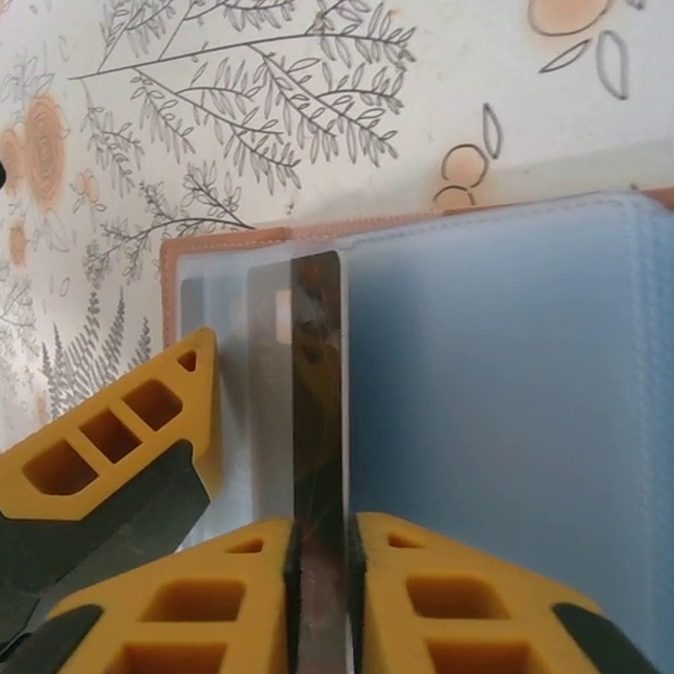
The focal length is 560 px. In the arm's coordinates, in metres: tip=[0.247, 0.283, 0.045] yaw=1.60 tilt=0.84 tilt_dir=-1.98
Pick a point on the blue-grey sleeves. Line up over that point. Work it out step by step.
Blue-grey sleeves: at (505, 399)
Spot straight below the gripper: (405, 503)
Gap right in the picture ~ 0.021 m
Gap up in the picture ~ 0.023 m
Picture right, in the arm's axes = (cos(yaw), sin(yaw)) = (cos(1.60), sin(1.60)) = (-0.029, 1.000)
Picture up, in the arm's axes = (-sin(yaw), cos(yaw)) = (-1.000, -0.029)
Move = gap right * picture right + gap up * picture up = 0.021 * (-0.029, 1.000) + 0.023 * (-1.000, -0.029) = (-0.024, 0.020) m
Target = tip + move = (0.247, 0.283) + (-0.024, 0.020) = (0.223, 0.303) m
Distance to move = sqrt((-0.024)**2 + 0.020**2) = 0.031 m
Already lined up (within 0.02 m)? 0.031 >= 0.02, so no
